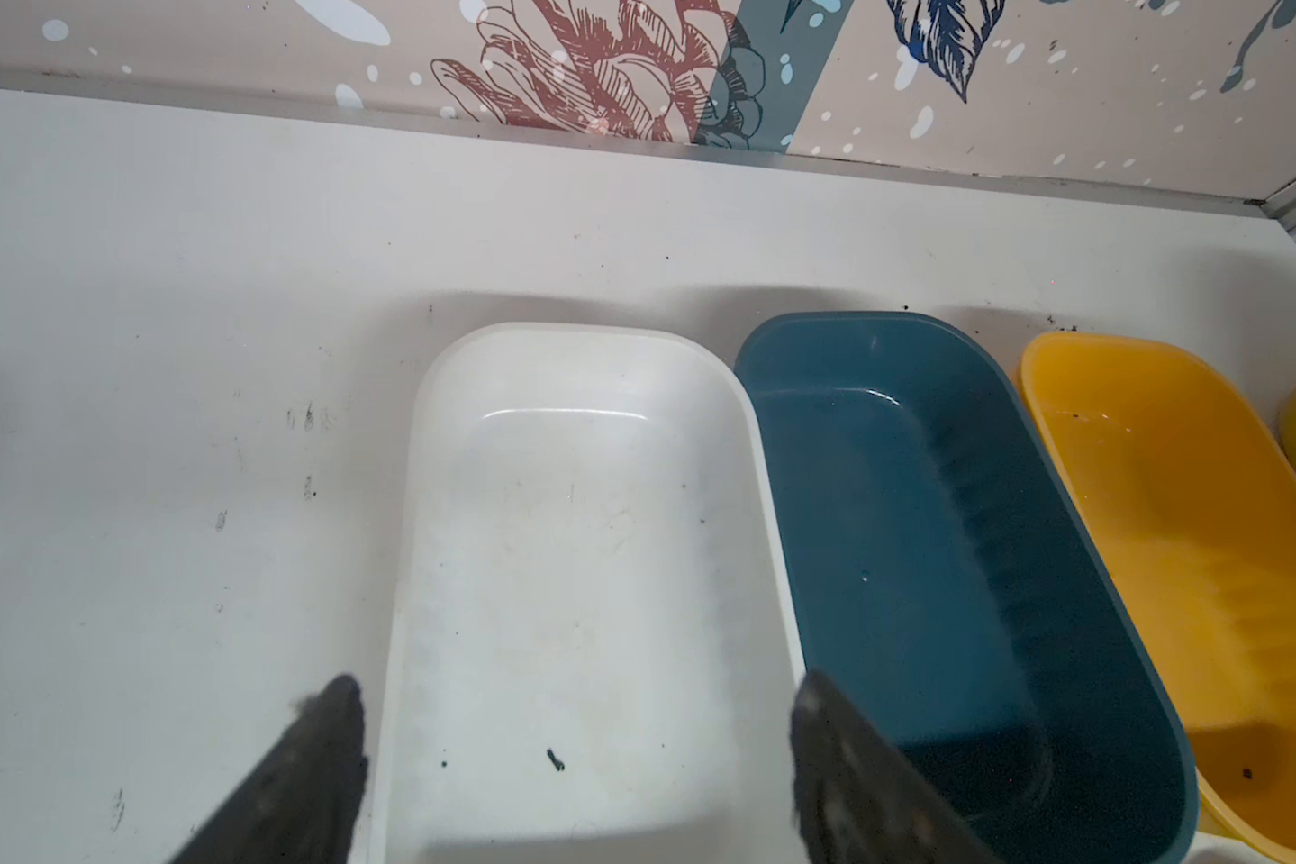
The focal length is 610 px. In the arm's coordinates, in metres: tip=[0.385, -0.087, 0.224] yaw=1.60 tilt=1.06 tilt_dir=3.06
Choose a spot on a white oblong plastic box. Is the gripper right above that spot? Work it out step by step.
White oblong plastic box: at (588, 769)
Going straight down, the gripper lands at: (483, 752)
Offset right in the image: about 0.047 m
Offset up in the image: about -0.006 m
Image right, in the arm's axes = (cos(yaw), sin(yaw)) = (cos(1.60), sin(1.60)) = (-0.029, 1.000)
Image up, in the arm's axes = (-sin(yaw), cos(yaw)) = (-1.000, -0.029)
Move = offset right * image right + offset up * image up = 0.047 * (-0.029, 1.000) + (-0.006) * (-1.000, -0.029) = (0.005, 0.047) m
Goal = tip + move = (0.385, -0.087) + (0.005, 0.047) = (0.390, -0.040) m
Distance to move = sqrt(0.005^2 + 0.047^2) = 0.047 m
Lined up (within 0.02 m)? 0.047 >= 0.02, so no
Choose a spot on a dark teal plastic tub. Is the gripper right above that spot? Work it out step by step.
Dark teal plastic tub: at (960, 616)
Going straight down, the gripper lands at: (483, 752)
Offset right in the image: about 0.255 m
Offset up in the image: about 0.061 m
Image right, in the arm's axes = (cos(yaw), sin(yaw)) = (cos(1.60), sin(1.60)) = (-0.029, 1.000)
Image up, in the arm's axes = (-sin(yaw), cos(yaw)) = (-1.000, -0.029)
Move = offset right * image right + offset up * image up = 0.255 * (-0.029, 1.000) + 0.061 * (-1.000, -0.029) = (-0.068, 0.253) m
Goal = tip + move = (0.385, -0.087) + (-0.068, 0.253) = (0.317, 0.166) m
Distance to move = sqrt((-0.068)^2 + 0.253^2) = 0.262 m
Lined up (within 0.02 m)? 0.262 >= 0.02, so no
